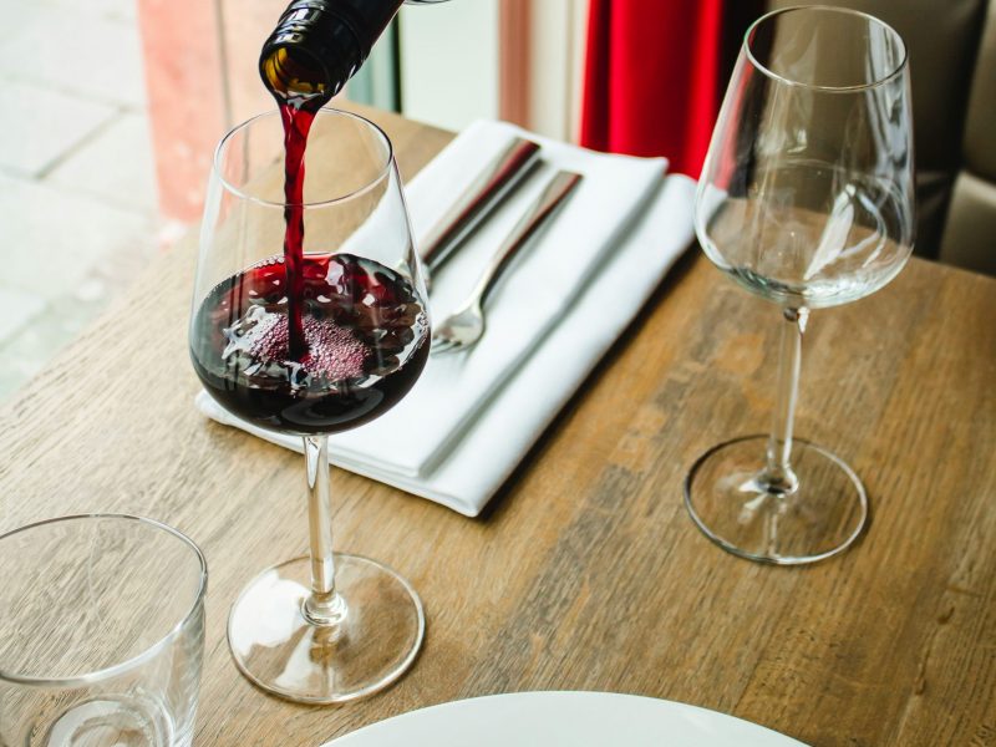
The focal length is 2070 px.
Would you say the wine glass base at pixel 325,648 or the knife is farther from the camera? the knife
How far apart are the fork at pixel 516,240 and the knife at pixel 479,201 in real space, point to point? about 38 mm
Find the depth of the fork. about 1105 mm
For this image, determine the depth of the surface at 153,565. about 843 mm
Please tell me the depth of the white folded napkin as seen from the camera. about 1059 mm
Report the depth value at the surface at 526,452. about 989 mm
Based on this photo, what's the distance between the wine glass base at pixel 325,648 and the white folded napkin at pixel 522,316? about 229 mm
